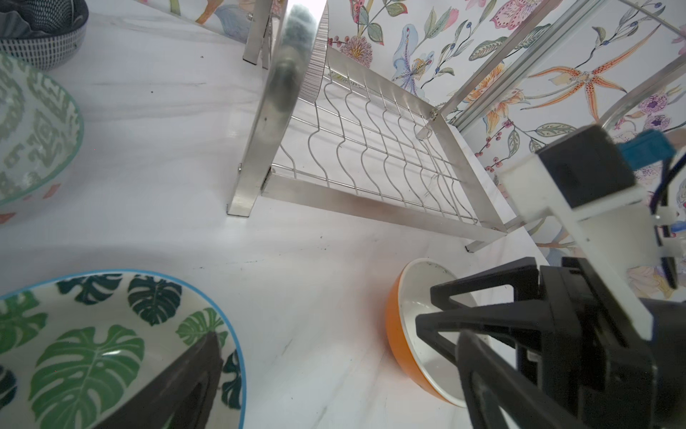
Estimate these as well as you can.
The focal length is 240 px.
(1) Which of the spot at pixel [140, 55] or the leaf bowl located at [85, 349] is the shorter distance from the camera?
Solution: The leaf bowl located at [85, 349].
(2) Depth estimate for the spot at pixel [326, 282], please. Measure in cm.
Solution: About 24.3 cm.
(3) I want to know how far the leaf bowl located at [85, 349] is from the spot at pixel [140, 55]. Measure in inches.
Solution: About 11.3 in.
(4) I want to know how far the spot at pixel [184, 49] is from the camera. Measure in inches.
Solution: About 12.3 in.
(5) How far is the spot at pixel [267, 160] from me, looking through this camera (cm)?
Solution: About 18.2 cm.
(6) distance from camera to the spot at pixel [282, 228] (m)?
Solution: About 0.249 m.
